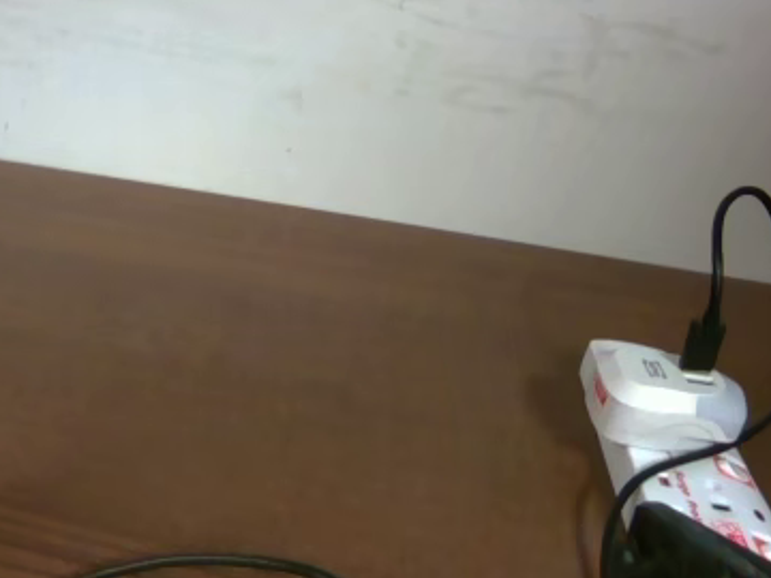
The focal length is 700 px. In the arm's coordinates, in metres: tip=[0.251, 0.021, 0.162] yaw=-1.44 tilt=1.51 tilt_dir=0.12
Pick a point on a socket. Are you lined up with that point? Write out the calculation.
Socket: pixel (688, 459)
Spot straight below the gripper: below the picture
Gap right in the picture ≈ 0.206 m
Gap up in the picture ≈ 0.190 m
Picture right, in the arm's axes = (cos(yaw), sin(yaw)) = (cos(-1.44), sin(-1.44)) = (0.130, -0.991)
Picture up, in the arm's axes = (-sin(yaw), cos(yaw)) = (0.991, 0.130)
Move = gap right * picture right + gap up * picture up = 0.206 * (0.130, -0.991) + 0.190 * (0.991, 0.130) = (0.215, -0.179) m
Goal = tip + move = (0.251, 0.021) + (0.215, -0.179) = (0.466, -0.158) m
Distance to move = sqrt(0.215^2 + (-0.179)^2) = 0.280 m
Lined up (within 0.02 m)? 0.280 >= 0.02, so no
